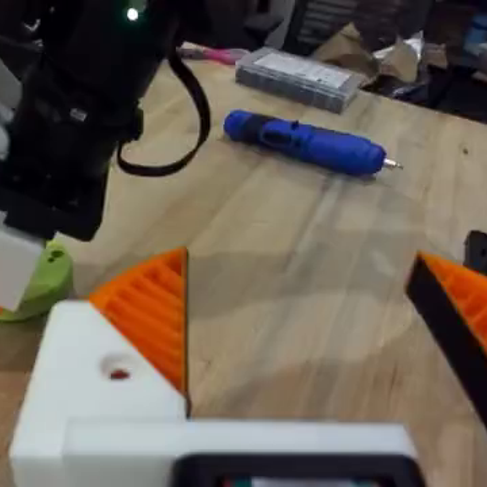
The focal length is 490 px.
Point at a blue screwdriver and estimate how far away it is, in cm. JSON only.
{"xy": [338, 150], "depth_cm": 59.7}
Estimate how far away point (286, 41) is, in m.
1.527
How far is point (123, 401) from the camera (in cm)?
9.9
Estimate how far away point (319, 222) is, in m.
0.526
